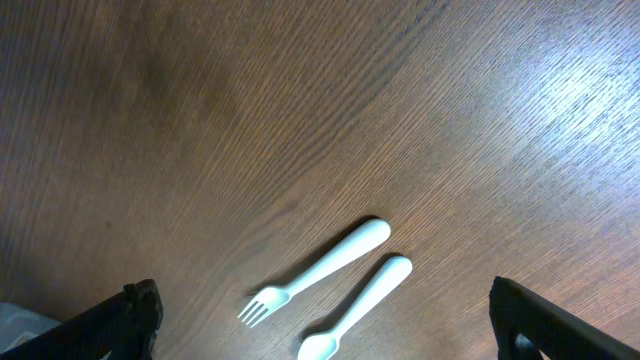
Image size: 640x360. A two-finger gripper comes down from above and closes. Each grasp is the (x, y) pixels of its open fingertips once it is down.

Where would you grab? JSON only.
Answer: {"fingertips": [[294, 260], [322, 285]]}

